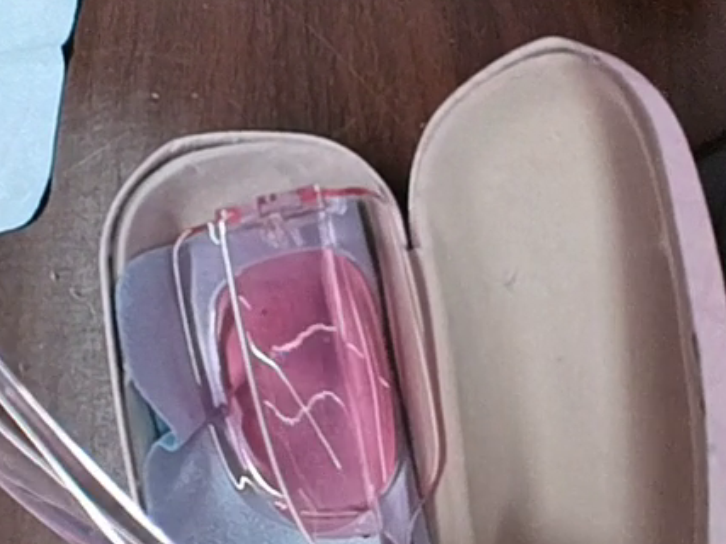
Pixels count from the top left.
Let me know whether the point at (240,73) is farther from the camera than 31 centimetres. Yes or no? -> no
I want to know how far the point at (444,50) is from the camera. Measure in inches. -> About 5.2 inches from the camera.
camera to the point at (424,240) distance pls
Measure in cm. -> Roughly 11.4 centimetres from the viewpoint.
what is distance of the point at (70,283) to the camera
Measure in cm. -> It's about 13.2 centimetres away.
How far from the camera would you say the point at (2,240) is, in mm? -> Roughly 134 millimetres from the viewpoint.
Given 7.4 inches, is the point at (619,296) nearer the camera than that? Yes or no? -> yes
